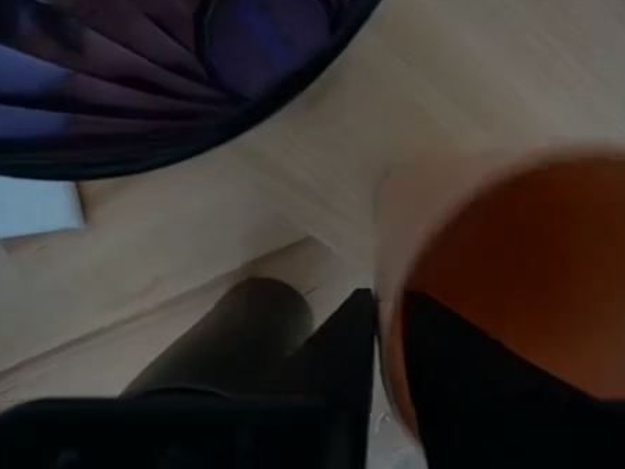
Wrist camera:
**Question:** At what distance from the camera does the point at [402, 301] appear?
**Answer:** 9.6 cm.

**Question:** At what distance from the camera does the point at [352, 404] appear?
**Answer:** 6.1 cm.

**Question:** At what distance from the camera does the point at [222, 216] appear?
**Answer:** 26.5 cm.

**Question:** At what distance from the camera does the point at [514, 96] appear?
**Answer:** 19.9 cm.

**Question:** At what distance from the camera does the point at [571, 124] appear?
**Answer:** 19.9 cm.

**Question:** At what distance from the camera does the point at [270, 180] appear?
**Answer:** 21.7 cm.

